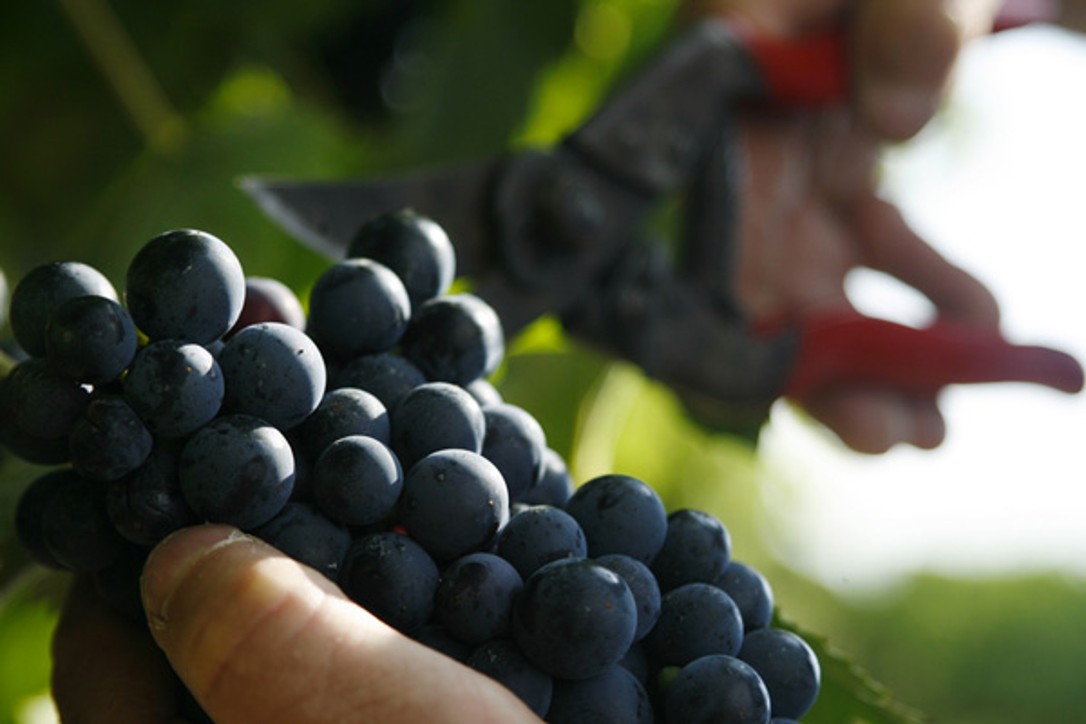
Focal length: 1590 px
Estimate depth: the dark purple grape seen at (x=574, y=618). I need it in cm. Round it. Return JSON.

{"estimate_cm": 20}

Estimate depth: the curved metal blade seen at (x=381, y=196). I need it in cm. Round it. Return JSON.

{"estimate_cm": 30}

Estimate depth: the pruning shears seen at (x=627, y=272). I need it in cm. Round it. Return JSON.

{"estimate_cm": 34}

